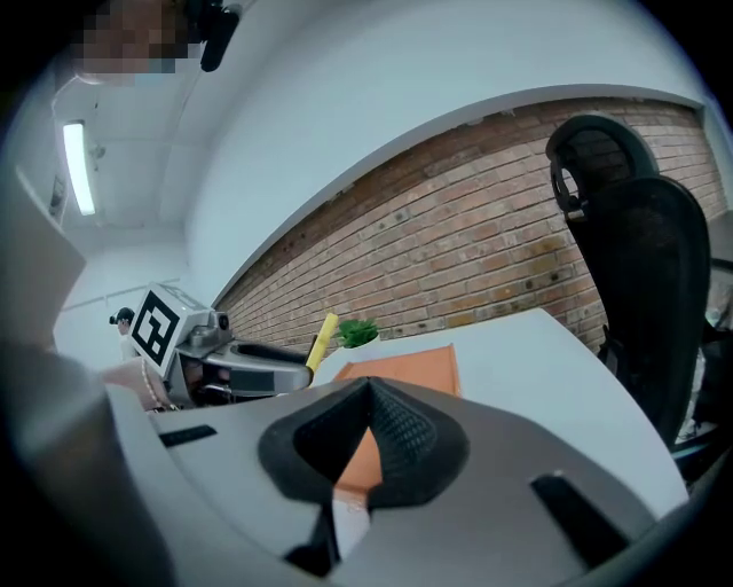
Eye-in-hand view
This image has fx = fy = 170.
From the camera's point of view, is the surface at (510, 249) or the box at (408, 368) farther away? The surface at (510, 249).
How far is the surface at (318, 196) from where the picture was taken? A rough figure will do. About 72 cm.
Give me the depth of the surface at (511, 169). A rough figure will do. About 45 cm.
